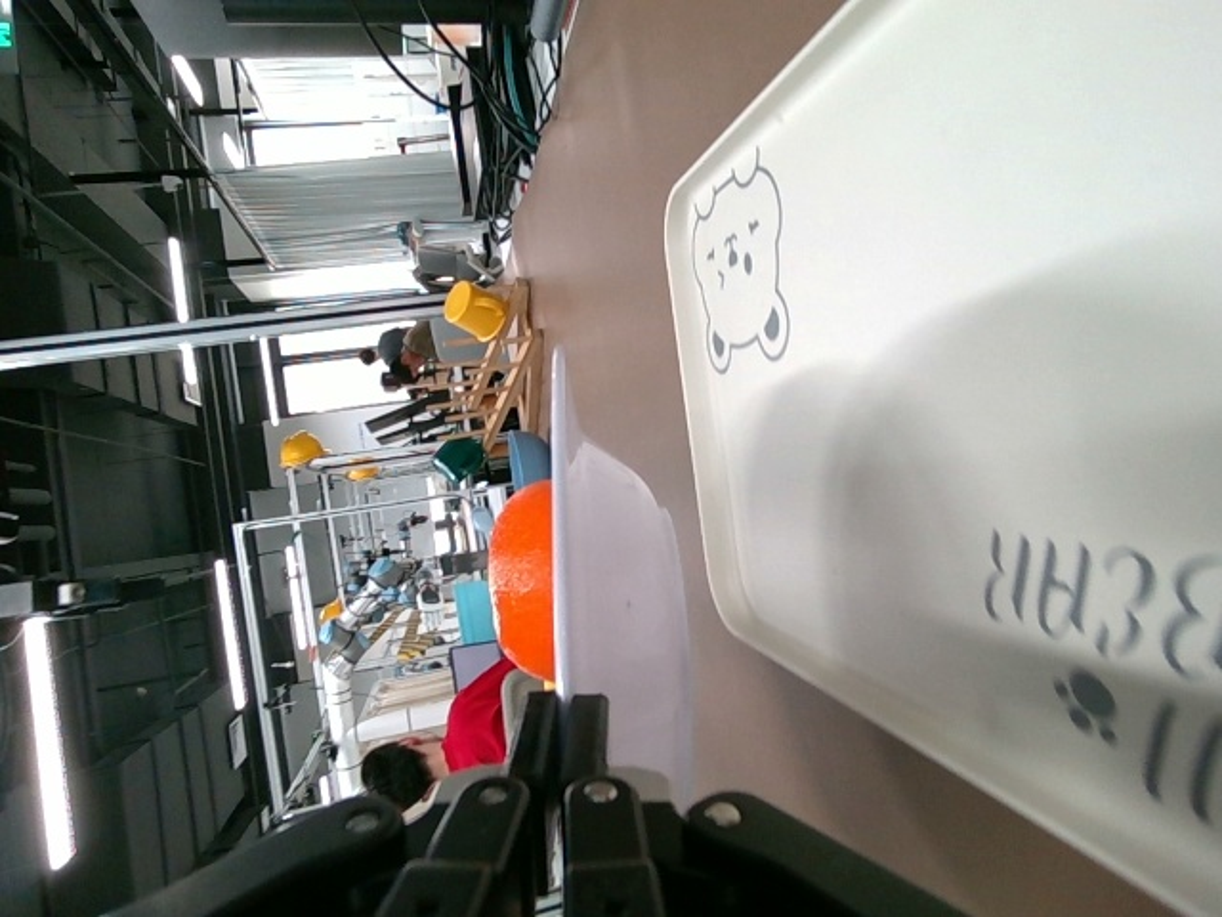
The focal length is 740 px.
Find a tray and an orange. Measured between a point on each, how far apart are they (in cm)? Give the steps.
Tray: at (944, 256), depth ≈ 23.9 cm
Orange: at (520, 545), depth ≈ 22.5 cm
Gap across the image ≈ 16.4 cm
Depth gap = 23.9 − 22.5 = 1.4 cm
Total distance = √(gap across the image² + depth gap²) = √(16.4² + 1.4²) = 16.5 cm
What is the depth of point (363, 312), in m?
1.376
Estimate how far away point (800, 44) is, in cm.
30.6
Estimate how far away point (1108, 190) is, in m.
0.180
